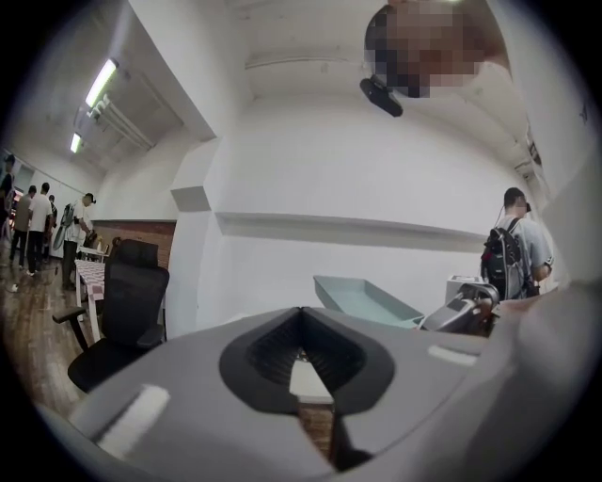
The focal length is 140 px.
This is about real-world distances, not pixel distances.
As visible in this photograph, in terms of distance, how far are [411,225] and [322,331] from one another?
1.107 m

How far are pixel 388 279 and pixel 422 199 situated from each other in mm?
652

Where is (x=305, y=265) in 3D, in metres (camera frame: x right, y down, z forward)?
(0.022, 0.181, 1.016)

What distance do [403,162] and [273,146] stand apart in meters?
1.076

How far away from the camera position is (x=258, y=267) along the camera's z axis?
1.042 m

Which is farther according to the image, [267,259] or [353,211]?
[267,259]

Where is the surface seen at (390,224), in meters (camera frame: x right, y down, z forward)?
(0.628, -0.110, 0.909)

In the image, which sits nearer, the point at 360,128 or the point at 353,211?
the point at 353,211

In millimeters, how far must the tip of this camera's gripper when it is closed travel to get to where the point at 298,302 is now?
940

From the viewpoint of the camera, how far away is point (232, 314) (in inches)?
38.53

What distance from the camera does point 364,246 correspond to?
3.289 ft

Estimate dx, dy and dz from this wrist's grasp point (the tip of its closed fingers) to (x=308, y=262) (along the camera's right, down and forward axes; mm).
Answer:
(41, 107, 907)

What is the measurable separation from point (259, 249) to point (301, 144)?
91.9 centimetres

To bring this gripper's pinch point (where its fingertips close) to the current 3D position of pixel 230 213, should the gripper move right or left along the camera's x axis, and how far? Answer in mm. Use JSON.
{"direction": "left", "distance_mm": 551}

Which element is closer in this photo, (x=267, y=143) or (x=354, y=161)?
(x=354, y=161)

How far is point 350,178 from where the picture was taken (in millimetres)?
926

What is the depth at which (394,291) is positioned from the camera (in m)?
0.912

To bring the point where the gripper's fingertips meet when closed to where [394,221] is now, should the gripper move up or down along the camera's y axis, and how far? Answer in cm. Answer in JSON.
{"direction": "up", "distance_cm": 17.6}

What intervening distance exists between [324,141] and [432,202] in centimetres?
97.0

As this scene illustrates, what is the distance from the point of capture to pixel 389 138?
3.177 ft

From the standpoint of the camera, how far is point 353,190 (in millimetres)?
908

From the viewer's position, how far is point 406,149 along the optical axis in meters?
0.936

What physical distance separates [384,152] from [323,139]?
1.668 feet

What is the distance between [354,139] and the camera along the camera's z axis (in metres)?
0.991

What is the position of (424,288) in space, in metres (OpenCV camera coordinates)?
(0.968, 0.384, 0.885)
